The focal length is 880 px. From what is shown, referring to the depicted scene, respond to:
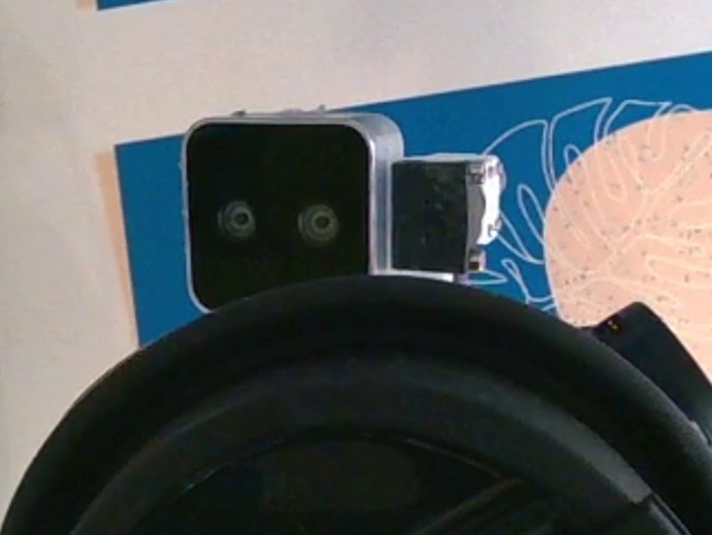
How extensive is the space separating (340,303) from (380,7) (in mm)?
634

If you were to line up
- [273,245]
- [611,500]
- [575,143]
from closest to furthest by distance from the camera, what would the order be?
[611,500]
[273,245]
[575,143]

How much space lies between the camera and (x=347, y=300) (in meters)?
0.09

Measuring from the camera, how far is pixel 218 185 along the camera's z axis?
18.3 cm

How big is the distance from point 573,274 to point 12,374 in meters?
0.44

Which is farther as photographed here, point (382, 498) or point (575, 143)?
point (575, 143)

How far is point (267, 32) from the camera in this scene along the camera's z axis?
2.272 ft

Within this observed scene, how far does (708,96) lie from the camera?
26.44 inches

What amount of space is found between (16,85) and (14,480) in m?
0.31

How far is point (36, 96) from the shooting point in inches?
27.33

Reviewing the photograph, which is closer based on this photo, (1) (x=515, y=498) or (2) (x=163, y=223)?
(1) (x=515, y=498)

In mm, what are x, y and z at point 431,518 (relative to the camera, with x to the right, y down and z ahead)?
(7, 24, 84)

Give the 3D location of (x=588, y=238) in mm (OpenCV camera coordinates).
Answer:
(177, -22, 666)

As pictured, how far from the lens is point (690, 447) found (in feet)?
0.29

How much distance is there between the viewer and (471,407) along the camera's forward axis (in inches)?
3.19

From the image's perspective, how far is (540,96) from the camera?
67.8 centimetres

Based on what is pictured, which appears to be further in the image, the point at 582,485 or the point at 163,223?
the point at 163,223

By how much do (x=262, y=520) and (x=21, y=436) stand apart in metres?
0.64

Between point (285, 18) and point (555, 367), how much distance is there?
64.2 cm

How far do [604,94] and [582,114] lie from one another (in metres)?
0.02

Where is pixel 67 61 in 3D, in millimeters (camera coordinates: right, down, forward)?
(-230, -165, 696)

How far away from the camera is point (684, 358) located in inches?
8.96

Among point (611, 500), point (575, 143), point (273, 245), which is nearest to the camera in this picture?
point (611, 500)
